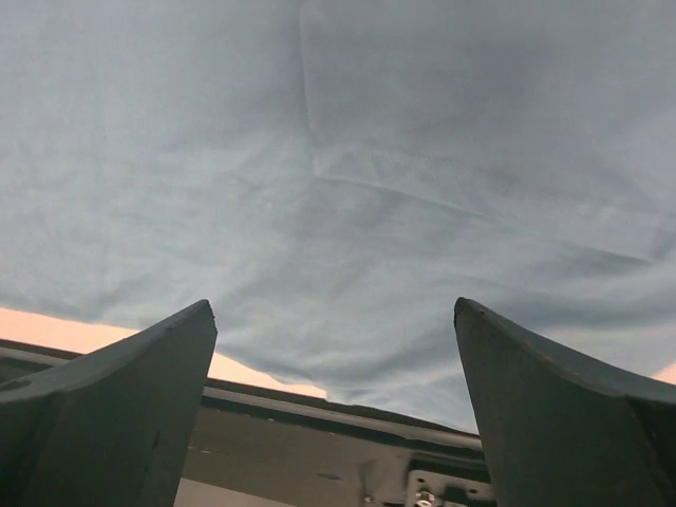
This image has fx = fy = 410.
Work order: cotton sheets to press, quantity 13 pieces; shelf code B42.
<question>Is the camera more than 100 millimetres away from the point at (316, 180)? Reply YES or NO.</question>
<answer>YES</answer>
<question>The spot at pixel (161, 54) and the spot at pixel (391, 486): which one is nearer to the camera?</question>
<answer>the spot at pixel (161, 54)</answer>
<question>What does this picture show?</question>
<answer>It shows a creased blue-grey cloth spread out in front of the two dark fingers of a gripper, with a dark metal frame along the bottom.</answer>
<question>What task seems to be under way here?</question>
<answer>The gripper seems to be handling or getting ready to handle a piece of cloth, perhaps to fold or smooth it.</answer>
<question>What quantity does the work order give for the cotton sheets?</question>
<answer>The work order gives a quantity of 13 pieces.</answer>
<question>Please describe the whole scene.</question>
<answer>A plain blue-grey cloth with a few creases fills most of the view, lying over a pale peach or orange surface. Two dark gripper fingers reach in from the bottom left and bottom right corners. Between them, along the bottom, there is a dark metal bar or frame with some hardware on it.</answer>
